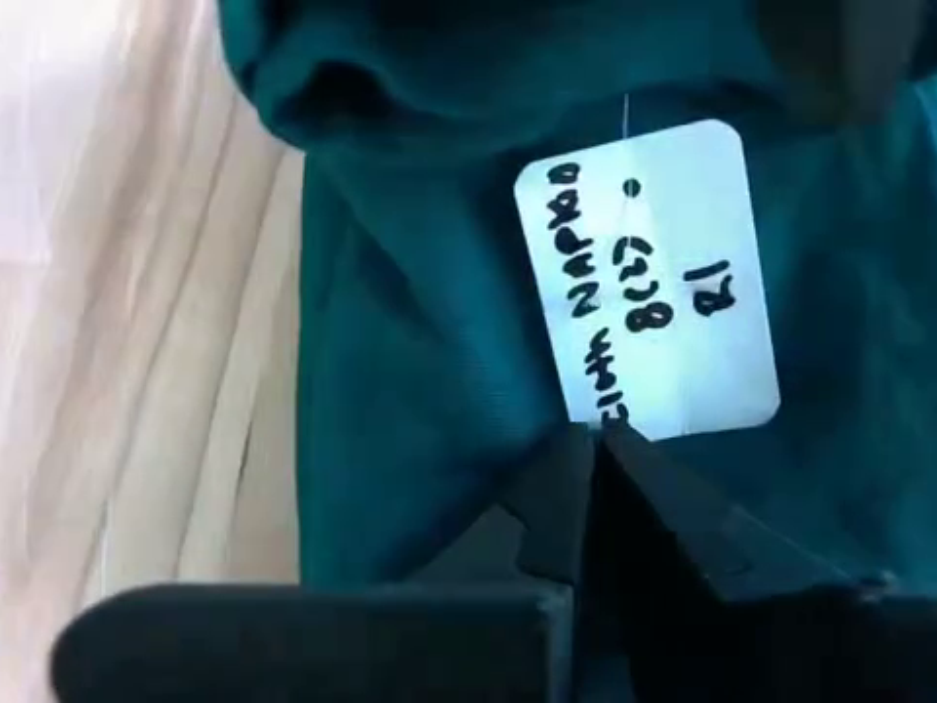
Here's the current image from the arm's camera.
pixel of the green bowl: No green bowl in this image
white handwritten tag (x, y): [654, 276]
